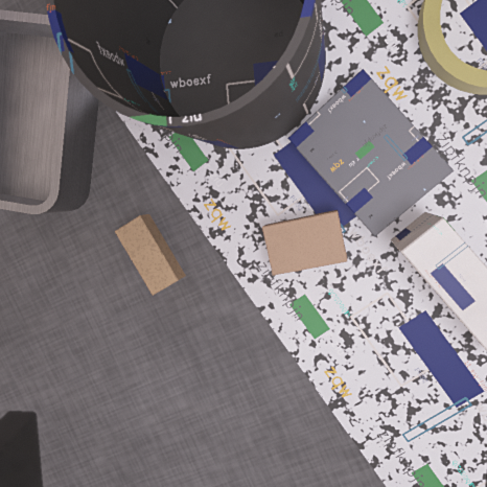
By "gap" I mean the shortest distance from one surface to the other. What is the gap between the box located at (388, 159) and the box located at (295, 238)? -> 0.008 metres
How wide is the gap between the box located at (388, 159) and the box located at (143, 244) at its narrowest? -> 0.130 metres
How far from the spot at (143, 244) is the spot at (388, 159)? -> 0.198 metres
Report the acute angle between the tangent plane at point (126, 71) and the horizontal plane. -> 90 deg
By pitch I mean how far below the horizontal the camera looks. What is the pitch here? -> 77 deg
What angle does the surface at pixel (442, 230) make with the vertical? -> 90 deg
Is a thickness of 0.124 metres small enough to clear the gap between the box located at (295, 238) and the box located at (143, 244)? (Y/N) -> N
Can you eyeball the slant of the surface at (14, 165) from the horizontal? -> 0 deg
